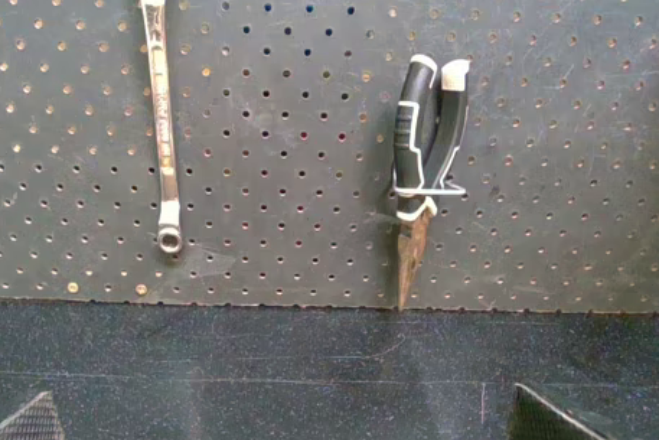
Left of the end effector or right of it, where's the silver wrench?
Left
Tell me how much farther the gripper must advance to line up with the silver wrench. No need to be exact.
About 221 mm
